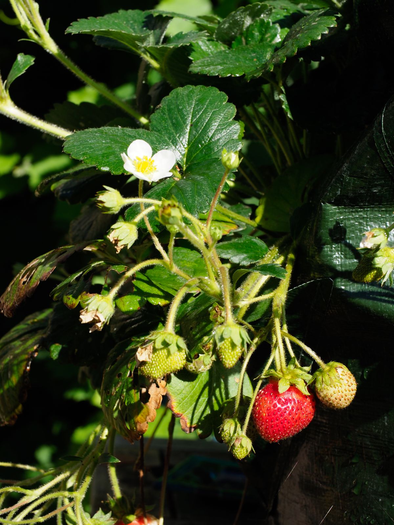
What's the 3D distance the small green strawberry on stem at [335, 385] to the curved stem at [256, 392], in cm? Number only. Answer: 3.6
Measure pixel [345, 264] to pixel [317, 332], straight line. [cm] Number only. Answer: 4.0
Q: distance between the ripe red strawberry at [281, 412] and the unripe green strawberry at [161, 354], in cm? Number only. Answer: 5.8
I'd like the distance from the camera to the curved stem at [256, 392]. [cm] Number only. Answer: 33.3
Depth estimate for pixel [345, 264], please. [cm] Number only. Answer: 35.3
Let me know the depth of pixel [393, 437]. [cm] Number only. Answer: 35.4
